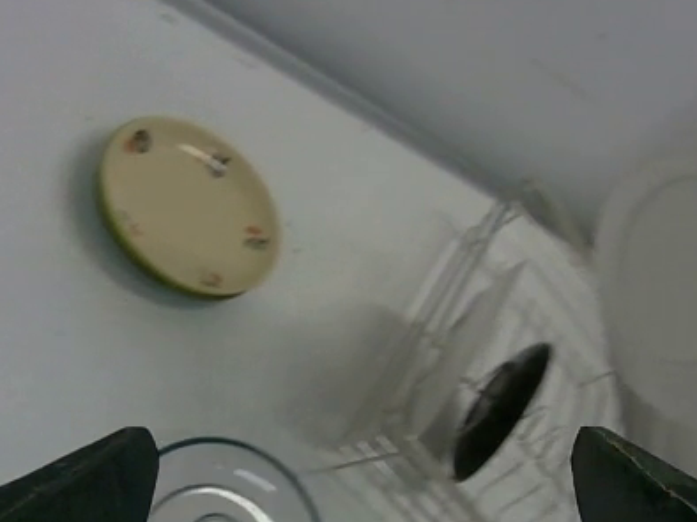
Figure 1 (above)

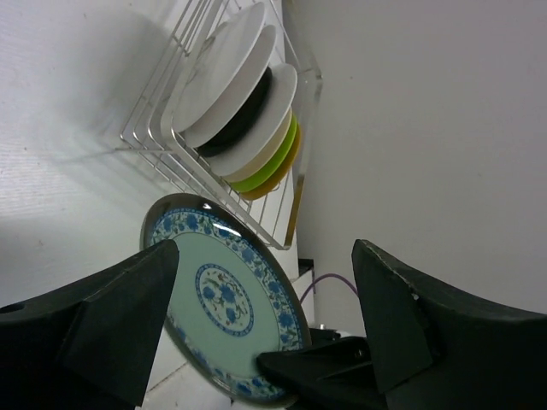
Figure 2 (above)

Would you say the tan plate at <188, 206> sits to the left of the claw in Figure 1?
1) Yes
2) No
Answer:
1
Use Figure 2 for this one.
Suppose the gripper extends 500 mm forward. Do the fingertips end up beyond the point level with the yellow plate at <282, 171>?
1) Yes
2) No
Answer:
1
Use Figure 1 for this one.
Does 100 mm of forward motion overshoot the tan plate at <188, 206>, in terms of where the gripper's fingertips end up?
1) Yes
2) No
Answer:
2
